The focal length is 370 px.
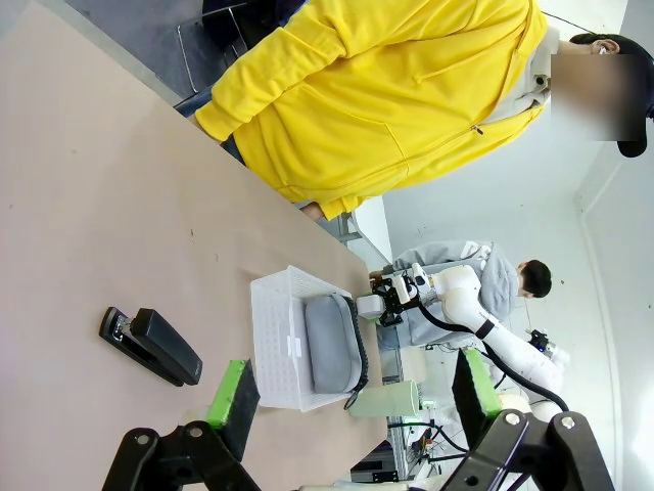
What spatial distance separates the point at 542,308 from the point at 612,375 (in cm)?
93.3

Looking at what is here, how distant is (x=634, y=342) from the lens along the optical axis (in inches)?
88.29

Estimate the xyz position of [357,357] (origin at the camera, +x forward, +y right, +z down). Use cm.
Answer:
(68.0, 5.6, 20.0)

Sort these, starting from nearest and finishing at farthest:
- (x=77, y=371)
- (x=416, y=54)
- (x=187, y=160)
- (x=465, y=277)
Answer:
(x=77, y=371) < (x=187, y=160) < (x=416, y=54) < (x=465, y=277)

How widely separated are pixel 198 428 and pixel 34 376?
0.240 metres

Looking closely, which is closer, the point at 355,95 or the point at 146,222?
the point at 146,222

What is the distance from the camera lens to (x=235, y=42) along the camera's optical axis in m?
2.032

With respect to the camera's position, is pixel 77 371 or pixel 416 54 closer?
pixel 77 371

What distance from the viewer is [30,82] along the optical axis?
9.71 inches

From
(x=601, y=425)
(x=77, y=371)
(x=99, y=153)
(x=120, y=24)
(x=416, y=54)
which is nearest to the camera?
(x=77, y=371)

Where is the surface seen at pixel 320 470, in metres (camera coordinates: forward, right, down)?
(0.634, -0.013, 0.423)

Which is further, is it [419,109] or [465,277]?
[465,277]

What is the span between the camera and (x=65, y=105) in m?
0.292

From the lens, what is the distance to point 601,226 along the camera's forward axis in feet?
8.975

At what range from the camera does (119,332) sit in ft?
1.017

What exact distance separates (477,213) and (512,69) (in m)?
2.994

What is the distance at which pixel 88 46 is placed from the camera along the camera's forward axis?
318 millimetres

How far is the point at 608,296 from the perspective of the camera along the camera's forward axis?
8.653 feet

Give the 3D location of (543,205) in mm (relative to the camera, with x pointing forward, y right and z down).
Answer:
(3174, 2097, -449)

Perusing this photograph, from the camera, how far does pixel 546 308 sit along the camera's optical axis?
283.0 cm

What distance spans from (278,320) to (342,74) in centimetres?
41.9

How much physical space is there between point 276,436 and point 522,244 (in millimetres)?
3229

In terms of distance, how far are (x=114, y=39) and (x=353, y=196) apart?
1352 millimetres
